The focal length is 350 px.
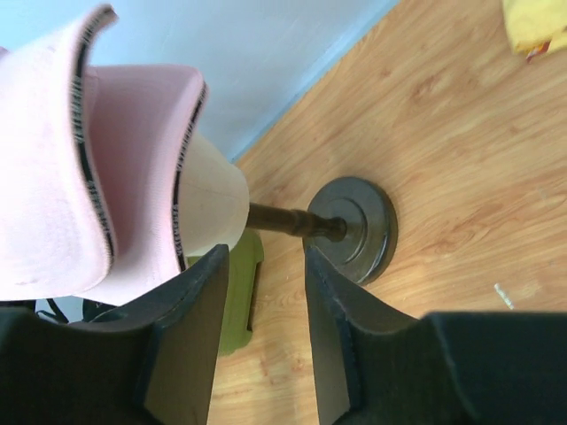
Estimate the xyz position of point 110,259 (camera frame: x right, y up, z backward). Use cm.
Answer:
(-7.8, -2.3, -15.6)

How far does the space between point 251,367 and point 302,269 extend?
21.7 cm

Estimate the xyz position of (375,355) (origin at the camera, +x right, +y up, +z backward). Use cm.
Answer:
(1.3, -2.0, -4.7)

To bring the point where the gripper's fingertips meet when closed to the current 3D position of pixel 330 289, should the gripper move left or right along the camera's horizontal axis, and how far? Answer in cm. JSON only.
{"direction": "right", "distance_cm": 2.0}

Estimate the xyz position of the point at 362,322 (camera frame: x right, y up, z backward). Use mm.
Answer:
(17, -23, -71)

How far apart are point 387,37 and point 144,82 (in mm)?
418

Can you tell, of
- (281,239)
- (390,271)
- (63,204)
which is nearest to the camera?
(63,204)

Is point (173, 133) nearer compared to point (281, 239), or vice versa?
point (173, 133)

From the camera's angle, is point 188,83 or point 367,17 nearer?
point 188,83

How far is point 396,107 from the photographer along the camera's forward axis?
459mm

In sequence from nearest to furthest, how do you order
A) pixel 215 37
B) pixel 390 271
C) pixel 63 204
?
pixel 63 204 < pixel 390 271 < pixel 215 37

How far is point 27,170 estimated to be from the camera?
0.481 feet

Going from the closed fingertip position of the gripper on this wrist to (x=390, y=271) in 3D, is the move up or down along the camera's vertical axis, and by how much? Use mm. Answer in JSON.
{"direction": "down", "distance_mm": 57}

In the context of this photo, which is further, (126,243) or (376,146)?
(376,146)

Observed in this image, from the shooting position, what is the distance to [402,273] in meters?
0.416

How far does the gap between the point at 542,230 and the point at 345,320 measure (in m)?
0.332

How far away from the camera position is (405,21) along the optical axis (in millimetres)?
468

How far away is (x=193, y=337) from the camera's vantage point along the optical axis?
0.287 feet

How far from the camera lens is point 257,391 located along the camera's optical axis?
1.947 feet

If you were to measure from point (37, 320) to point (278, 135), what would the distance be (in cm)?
64.0

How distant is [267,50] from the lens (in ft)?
1.828

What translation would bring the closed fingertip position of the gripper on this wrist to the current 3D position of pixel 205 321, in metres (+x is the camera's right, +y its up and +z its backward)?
(-0.016, -0.014, 0.047)

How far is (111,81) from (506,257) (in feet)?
1.201

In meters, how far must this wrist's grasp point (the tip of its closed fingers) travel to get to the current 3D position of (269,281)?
0.474

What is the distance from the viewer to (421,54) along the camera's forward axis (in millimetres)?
441

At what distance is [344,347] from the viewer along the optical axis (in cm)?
6.2

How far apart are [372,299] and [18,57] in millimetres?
183
